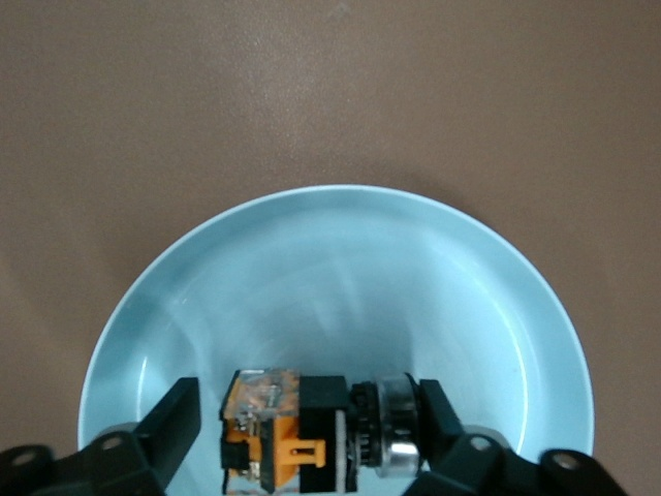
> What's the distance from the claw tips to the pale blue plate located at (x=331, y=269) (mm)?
About 57 millimeters.
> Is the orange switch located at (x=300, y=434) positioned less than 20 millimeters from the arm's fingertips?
No.
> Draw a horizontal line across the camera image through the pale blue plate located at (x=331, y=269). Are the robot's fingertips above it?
No.
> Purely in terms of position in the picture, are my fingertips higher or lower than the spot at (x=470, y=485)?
Higher.
